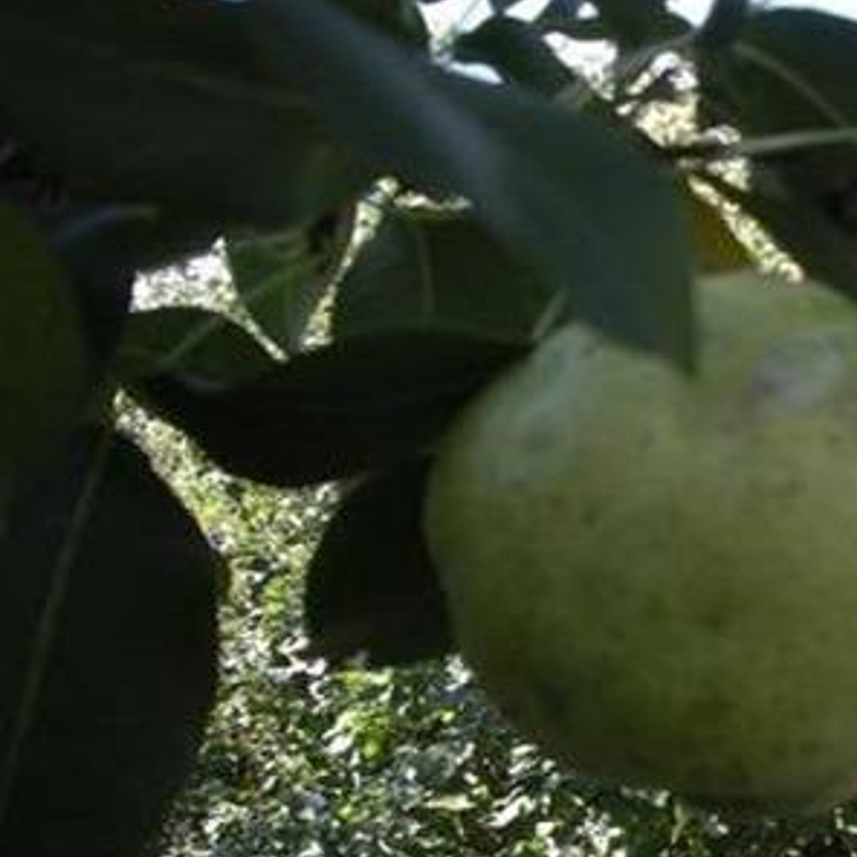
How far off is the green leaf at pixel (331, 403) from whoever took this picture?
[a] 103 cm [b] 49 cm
[b]
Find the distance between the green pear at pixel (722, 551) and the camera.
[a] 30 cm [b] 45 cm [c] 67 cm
[b]
